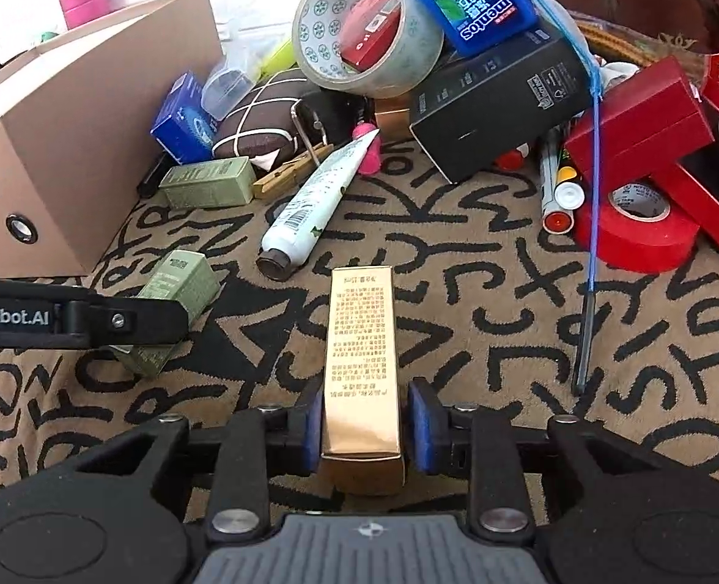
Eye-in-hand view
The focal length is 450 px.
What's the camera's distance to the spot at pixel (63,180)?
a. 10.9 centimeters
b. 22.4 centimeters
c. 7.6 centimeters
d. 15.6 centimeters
b
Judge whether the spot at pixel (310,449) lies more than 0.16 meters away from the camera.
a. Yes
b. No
b
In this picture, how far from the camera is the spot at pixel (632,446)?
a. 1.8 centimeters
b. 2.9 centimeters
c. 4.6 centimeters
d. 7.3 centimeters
d
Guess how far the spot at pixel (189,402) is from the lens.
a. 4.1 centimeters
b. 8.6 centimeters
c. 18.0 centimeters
c
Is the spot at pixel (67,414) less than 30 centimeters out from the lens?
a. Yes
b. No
a
